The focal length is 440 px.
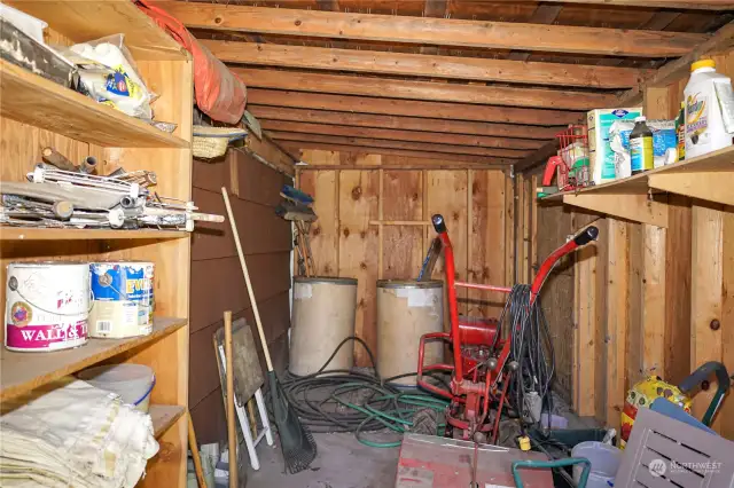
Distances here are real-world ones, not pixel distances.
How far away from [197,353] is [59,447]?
52.1 inches

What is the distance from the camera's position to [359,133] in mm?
3373

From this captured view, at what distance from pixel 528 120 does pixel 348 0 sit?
56.9 inches

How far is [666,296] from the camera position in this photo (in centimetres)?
210

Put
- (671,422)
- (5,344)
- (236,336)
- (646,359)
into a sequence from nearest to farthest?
(5,344), (671,422), (646,359), (236,336)

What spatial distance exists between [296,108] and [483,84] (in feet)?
4.15

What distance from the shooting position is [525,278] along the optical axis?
3.96 m

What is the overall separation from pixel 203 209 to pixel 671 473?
228 cm

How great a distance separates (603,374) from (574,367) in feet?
1.03

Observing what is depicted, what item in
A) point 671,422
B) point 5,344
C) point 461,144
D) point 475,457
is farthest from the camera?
point 461,144

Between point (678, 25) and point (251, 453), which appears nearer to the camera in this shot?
point (678, 25)

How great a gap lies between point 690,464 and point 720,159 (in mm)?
933

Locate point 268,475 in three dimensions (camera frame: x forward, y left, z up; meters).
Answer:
(2.36, 0.53, -1.26)

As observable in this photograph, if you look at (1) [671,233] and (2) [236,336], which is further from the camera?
(2) [236,336]

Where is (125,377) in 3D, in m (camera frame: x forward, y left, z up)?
(1.37, 0.76, -0.42)

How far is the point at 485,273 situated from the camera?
13.7 ft

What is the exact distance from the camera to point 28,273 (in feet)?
3.28

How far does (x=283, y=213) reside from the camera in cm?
360

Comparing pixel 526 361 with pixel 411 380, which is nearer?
pixel 526 361

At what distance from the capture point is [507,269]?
413cm

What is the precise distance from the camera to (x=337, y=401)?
124 inches

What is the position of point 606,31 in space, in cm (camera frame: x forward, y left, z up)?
(179, -98, 88)

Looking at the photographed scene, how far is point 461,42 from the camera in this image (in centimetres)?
182
